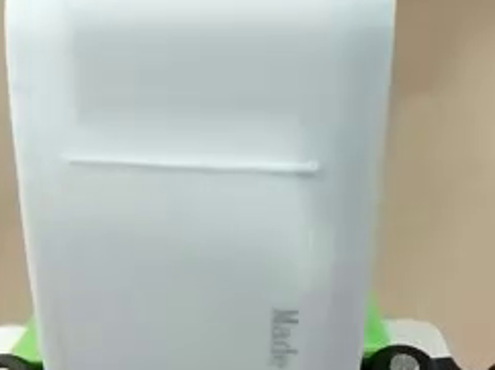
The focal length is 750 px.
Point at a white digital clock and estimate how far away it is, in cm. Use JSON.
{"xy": [201, 182], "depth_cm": 8.8}
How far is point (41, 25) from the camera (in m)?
0.082
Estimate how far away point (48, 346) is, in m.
0.097
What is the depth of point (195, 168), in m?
0.087
